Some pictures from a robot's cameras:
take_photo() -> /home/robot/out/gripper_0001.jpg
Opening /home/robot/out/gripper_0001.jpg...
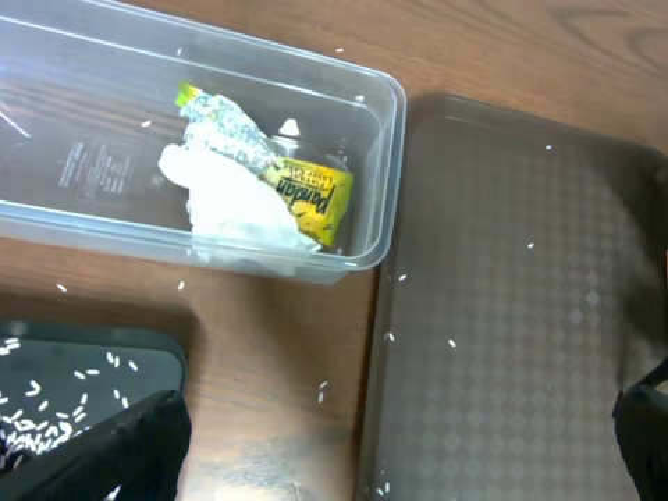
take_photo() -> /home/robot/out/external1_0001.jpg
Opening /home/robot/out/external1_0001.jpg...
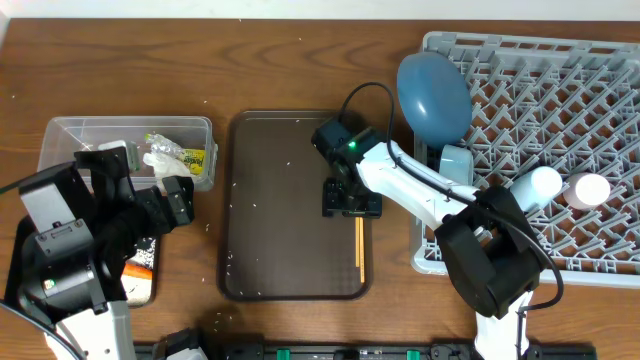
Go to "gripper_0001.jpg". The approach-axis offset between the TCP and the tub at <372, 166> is 24 cm.
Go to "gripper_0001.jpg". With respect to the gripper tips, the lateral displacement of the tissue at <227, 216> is 11 cm to the left.
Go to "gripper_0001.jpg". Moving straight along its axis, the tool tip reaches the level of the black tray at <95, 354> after 15 cm.
